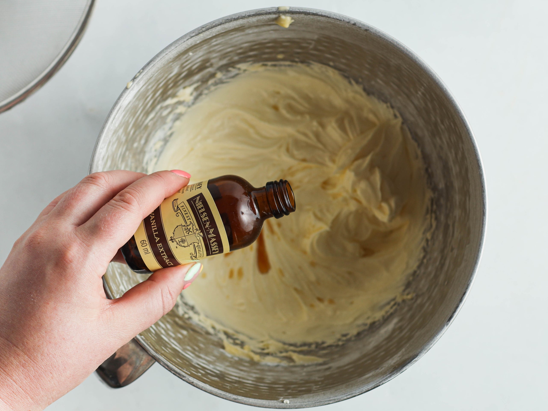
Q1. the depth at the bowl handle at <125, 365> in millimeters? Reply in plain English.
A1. 341 millimetres from the camera.

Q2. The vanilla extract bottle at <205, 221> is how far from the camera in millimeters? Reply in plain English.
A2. That's 272 millimetres.

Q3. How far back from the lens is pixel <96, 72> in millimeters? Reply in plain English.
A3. Close to 395 millimetres.

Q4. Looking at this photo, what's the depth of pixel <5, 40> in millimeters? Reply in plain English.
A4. I'd say 354 millimetres.

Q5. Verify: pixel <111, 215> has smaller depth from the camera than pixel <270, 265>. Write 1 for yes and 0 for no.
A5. 1

